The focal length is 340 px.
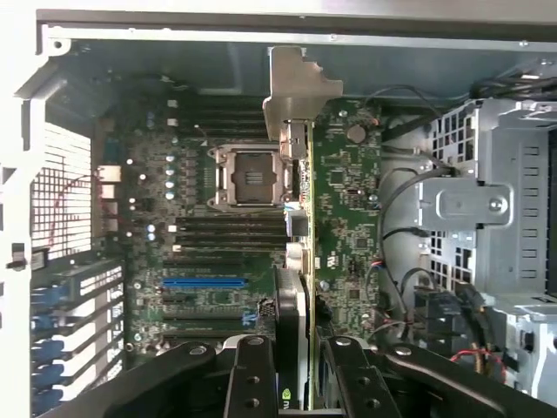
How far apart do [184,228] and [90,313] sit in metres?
0.122

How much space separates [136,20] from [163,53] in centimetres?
3.7

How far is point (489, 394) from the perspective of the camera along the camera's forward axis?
79 mm

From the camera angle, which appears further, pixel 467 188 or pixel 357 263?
pixel 357 263

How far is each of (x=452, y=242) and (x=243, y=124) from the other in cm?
25.6

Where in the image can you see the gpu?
(302, 218)

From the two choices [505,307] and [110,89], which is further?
[110,89]

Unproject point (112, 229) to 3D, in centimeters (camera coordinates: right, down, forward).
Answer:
(-17.6, 1.8, 36.4)

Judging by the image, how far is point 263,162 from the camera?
381 millimetres

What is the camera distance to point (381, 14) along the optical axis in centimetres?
23.7

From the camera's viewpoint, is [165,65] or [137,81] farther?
[137,81]

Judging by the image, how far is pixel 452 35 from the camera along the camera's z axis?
23.9 centimetres

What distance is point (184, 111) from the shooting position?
373 millimetres

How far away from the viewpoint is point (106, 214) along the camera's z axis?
36.4 centimetres

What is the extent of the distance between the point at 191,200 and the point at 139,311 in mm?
138

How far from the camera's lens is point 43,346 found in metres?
0.259

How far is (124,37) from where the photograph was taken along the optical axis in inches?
9.14

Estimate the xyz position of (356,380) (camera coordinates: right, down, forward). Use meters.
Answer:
(0.019, 0.041, 0.082)
